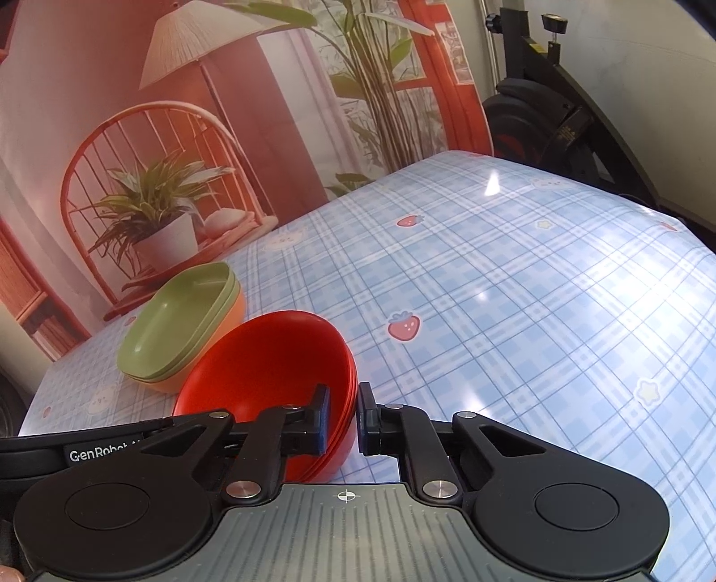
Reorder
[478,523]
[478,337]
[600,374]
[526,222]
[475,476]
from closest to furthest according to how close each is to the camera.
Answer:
[478,523] < [475,476] < [600,374] < [478,337] < [526,222]

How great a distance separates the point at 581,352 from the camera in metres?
0.173

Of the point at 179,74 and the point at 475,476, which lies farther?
the point at 179,74

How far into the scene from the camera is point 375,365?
234 mm

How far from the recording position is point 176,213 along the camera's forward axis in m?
0.584

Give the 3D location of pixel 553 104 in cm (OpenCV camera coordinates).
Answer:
(43.0, -42.5, 48.2)

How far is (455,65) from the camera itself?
52.8cm

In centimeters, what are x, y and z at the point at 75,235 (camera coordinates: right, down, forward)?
(-56.7, -16.3, 53.0)

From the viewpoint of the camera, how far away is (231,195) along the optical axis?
1.987 ft

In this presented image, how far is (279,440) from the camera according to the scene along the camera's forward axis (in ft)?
0.250

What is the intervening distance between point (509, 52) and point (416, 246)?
0.622 m

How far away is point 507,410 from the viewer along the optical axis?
6.73 inches

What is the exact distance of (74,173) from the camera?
460 mm

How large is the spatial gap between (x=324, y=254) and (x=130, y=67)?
1.715 feet

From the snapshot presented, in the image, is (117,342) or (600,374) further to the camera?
(117,342)

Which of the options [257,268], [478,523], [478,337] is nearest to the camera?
[478,523]

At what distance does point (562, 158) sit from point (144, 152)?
2.705ft

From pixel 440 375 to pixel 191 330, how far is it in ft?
0.856

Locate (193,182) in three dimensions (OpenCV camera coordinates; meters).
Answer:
(-0.284, -0.249, 0.564)

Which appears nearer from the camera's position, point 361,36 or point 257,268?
point 257,268

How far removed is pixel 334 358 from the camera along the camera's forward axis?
160mm

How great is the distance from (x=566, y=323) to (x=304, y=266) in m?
0.275

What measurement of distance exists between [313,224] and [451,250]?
0.222 m
